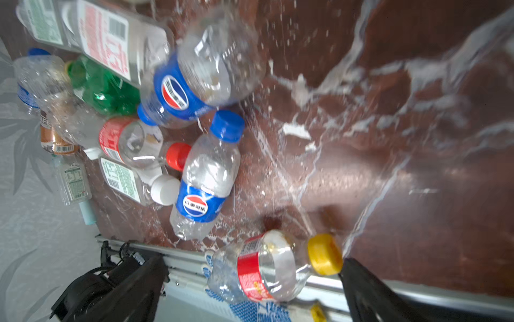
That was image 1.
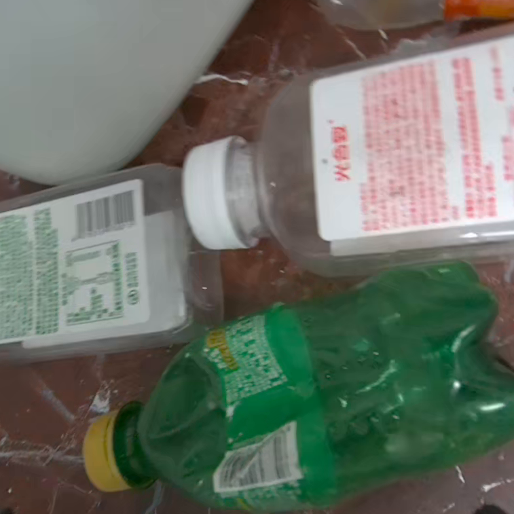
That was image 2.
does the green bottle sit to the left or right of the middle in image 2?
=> right
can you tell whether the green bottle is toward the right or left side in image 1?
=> left
